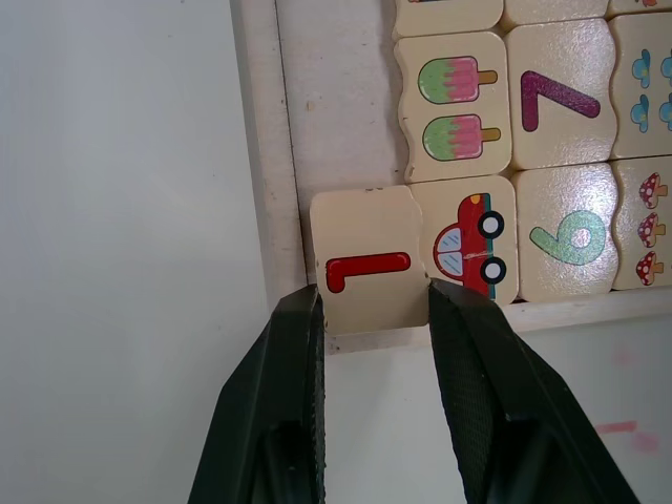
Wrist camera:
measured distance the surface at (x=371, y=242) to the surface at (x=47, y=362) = 93 mm
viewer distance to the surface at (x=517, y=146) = 105 mm
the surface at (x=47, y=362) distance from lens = 111 mm
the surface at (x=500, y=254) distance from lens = 108 mm
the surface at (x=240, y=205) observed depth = 108 mm
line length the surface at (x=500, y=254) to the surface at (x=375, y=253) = 36 mm
